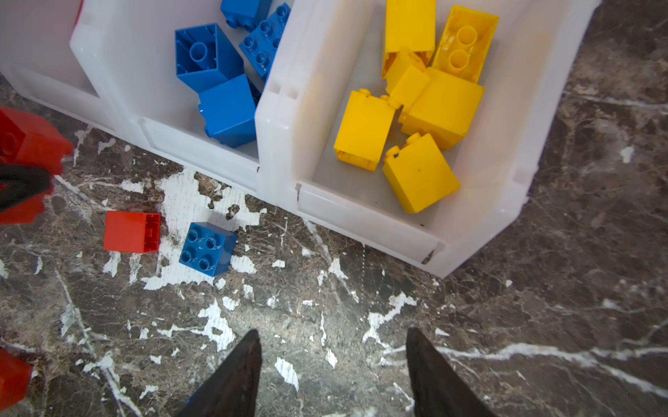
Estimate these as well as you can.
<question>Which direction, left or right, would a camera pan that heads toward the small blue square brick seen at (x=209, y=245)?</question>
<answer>left</answer>
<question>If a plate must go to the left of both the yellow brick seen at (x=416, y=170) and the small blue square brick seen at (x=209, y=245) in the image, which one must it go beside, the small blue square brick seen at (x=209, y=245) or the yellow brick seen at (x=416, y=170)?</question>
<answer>the small blue square brick</answer>
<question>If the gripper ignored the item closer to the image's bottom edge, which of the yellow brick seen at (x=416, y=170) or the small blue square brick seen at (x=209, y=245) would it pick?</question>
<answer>the yellow brick</answer>
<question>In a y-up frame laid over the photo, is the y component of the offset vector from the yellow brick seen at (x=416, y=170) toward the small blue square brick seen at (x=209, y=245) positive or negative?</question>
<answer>negative</answer>
